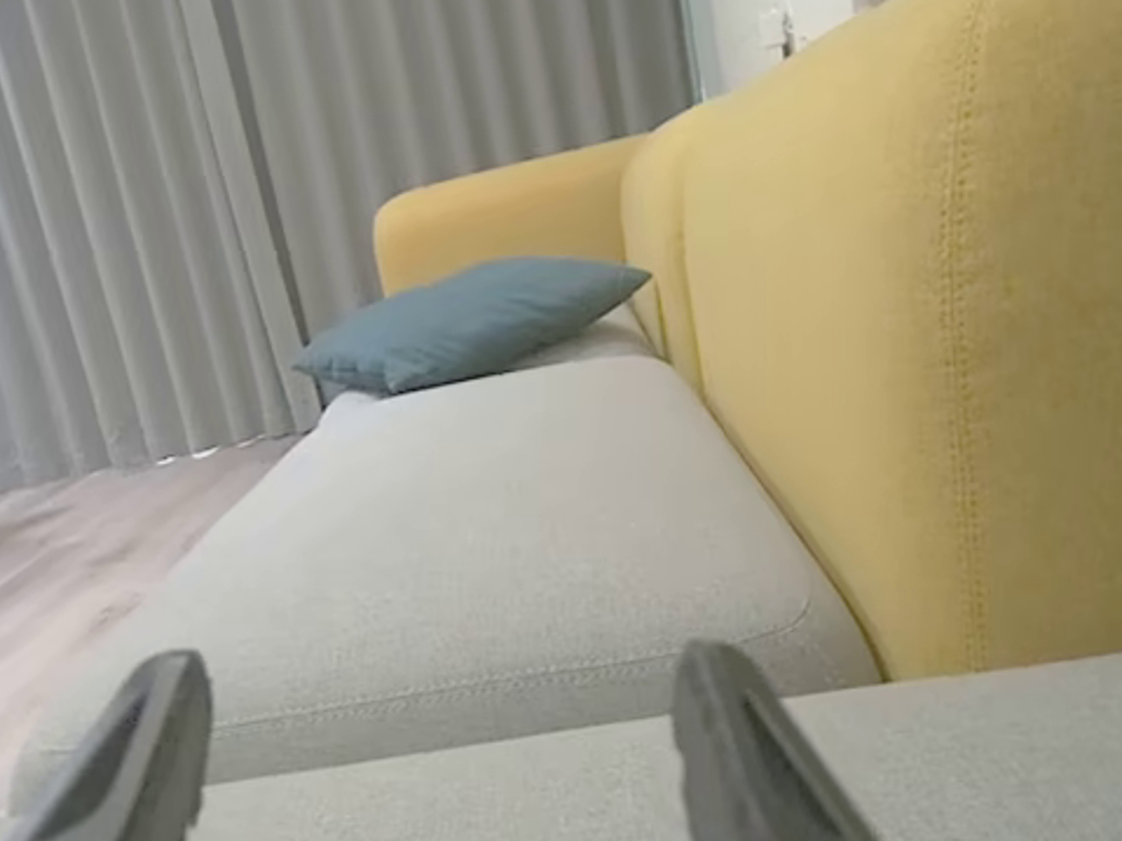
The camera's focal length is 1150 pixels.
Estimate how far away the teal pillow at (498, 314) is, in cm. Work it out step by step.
Physical span ≈ 52.7 cm
Endpoints: (320, 379), (629, 267)
Apparent span = √((629 − 320)² + (379 − 267)²) = 329 px
Distance from the camera = focal length × physical span ÷ apparent span = 1150 × 52.7 ÷ 329 = 184.2 cm
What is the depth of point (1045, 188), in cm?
51.9
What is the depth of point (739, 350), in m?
1.17
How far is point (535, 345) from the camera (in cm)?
181.6
